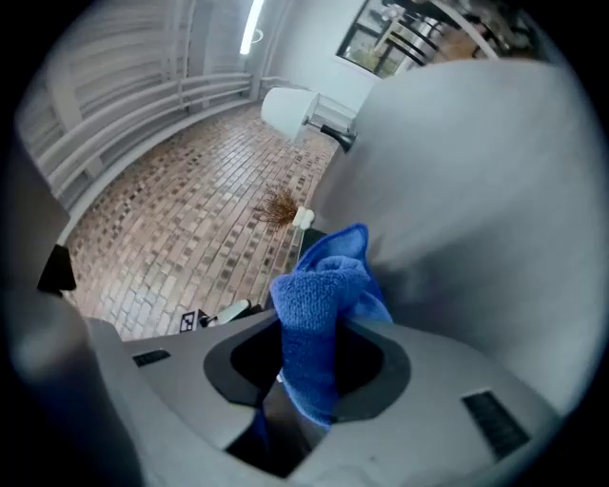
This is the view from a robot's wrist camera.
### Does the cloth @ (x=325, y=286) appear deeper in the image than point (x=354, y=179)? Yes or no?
no

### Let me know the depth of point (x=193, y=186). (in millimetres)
Looks like 823 mm.

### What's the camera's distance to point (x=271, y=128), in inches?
That's 61.9 in.

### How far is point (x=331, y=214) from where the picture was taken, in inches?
Somewhere near 16.4 in.

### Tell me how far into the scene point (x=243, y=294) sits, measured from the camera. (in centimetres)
Point (x=243, y=294) sits about 66.3 cm away.

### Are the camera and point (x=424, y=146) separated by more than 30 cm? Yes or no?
no

